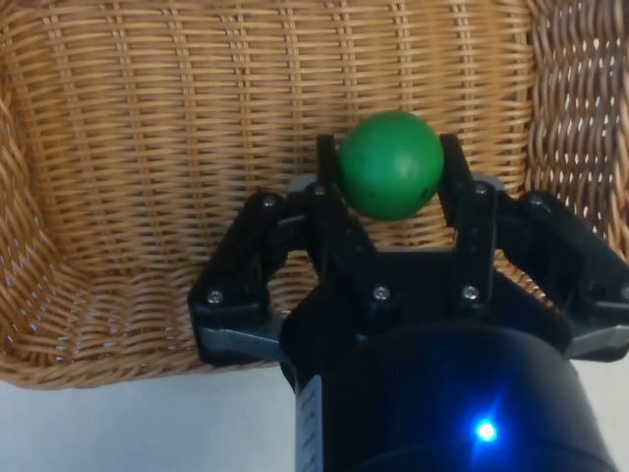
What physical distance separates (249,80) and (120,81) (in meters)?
0.057

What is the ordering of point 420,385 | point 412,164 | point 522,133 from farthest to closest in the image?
point 522,133 > point 412,164 > point 420,385

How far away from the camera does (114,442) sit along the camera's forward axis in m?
0.375

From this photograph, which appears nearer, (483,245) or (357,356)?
(357,356)

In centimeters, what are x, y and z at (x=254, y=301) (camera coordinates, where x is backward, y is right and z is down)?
(-15.4, -1.6, 1.4)

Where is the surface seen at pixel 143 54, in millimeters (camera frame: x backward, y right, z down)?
(-266, -76, -85)

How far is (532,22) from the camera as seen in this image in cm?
27.5

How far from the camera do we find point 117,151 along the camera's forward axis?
0.282m

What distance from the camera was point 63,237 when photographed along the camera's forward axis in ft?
0.972

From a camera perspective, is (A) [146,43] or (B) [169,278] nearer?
(A) [146,43]

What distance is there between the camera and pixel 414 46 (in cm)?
27.4

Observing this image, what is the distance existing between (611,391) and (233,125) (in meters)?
0.289

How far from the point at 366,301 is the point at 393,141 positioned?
83mm

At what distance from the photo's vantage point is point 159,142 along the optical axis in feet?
0.924

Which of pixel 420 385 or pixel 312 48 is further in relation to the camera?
pixel 312 48

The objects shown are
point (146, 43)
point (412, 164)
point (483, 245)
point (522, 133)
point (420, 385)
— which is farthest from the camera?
point (522, 133)

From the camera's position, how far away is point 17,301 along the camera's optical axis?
0.901ft

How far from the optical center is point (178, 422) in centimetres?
37.2

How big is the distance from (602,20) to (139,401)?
1.030ft

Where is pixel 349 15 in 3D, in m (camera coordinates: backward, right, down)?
(-0.267, 0.015, -0.103)

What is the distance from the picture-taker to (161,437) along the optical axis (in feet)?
1.234

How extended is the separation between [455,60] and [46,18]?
0.593 feet

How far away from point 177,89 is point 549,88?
6.72 inches
